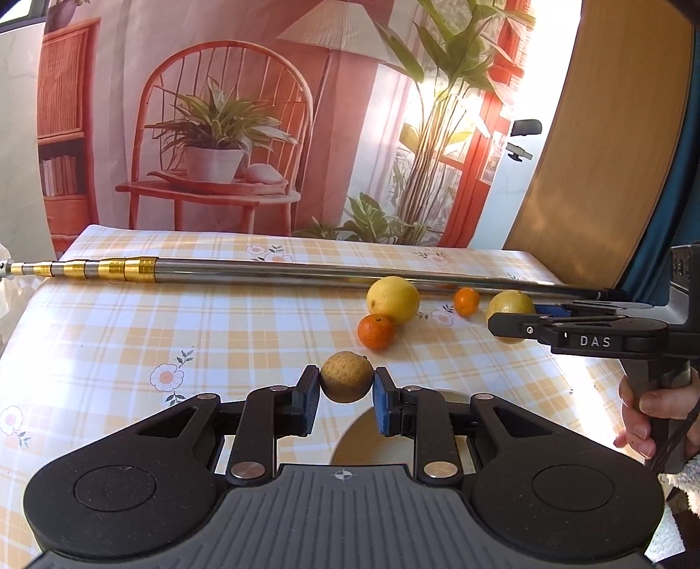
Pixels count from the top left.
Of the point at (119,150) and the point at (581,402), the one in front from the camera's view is the point at (581,402).
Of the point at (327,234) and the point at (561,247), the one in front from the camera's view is the point at (561,247).
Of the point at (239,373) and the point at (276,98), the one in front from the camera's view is the point at (239,373).
